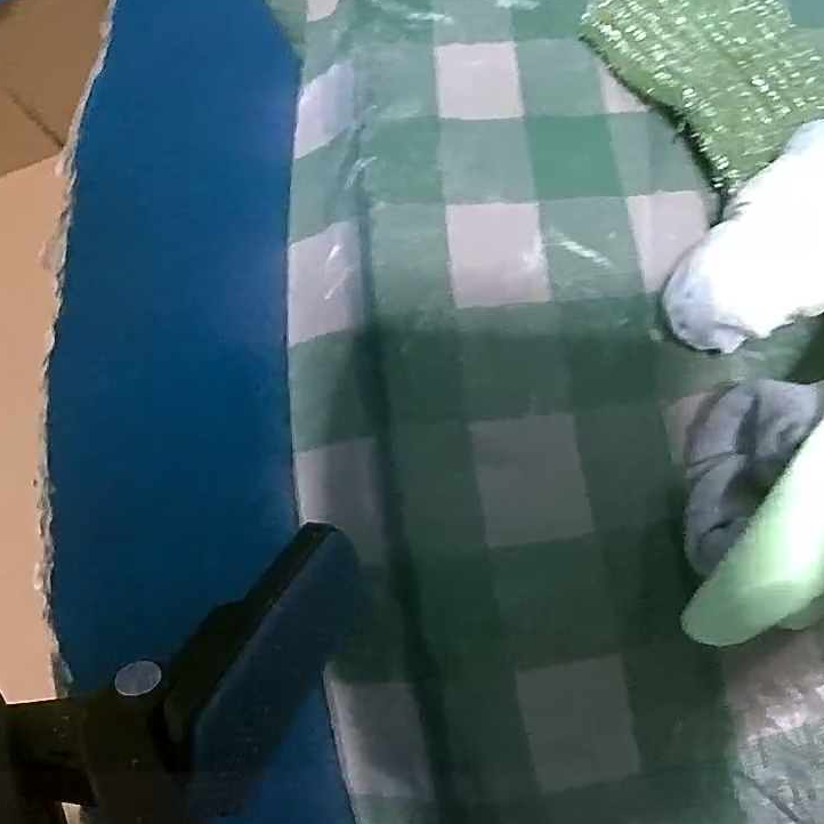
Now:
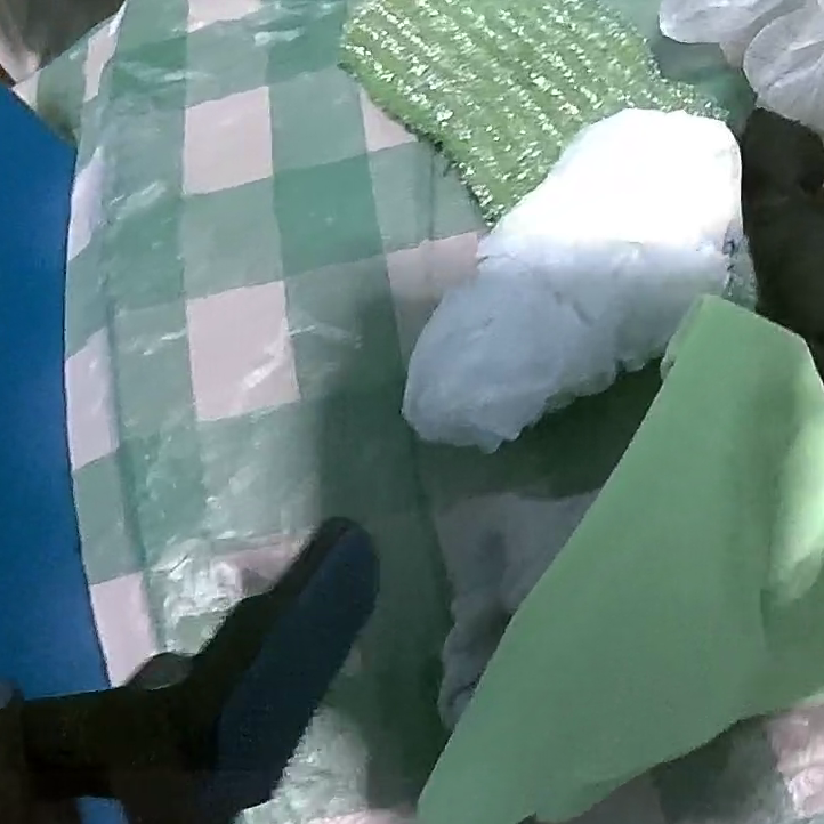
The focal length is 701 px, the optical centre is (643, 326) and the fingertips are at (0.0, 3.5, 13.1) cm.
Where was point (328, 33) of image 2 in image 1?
[567, 9]
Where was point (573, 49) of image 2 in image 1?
[783, 63]
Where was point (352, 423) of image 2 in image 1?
[594, 326]
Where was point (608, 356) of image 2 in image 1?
out of view
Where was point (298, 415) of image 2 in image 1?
[549, 313]
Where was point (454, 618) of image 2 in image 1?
[698, 478]
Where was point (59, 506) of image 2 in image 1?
[277, 376]
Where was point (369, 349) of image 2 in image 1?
[614, 268]
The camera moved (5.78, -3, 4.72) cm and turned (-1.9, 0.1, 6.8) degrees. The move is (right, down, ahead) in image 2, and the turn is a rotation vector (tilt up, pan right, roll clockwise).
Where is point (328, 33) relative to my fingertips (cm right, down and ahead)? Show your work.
Match in image 1: (567, 9)
Lens distortion: too large to triangulate
Depth by eye ≈ 19.5 cm
Right of the camera ≈ -10.1 cm
Down from the camera ≈ -9.4 cm
Offset = (right, down, depth) - fingertips = (-10.1, -9.4, 19.5) - (0.0, 3.5, 13.1) = (-10.1, -12.9, 6.4) cm
Between the fingers? no
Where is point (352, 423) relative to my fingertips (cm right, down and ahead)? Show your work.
Match in image 1: (594, 326)
Lens distortion: too large to triangulate
Depth by eye ≈ 16.2 cm
Right of the camera ≈ -7.2 cm
Down from the camera ≈ 2.4 cm
Offset = (right, down, depth) - fingertips = (-7.2, 2.4, 16.2) - (0.0, 3.5, 13.1) = (-7.2, -1.1, 3.1) cm
Between the fingers? no
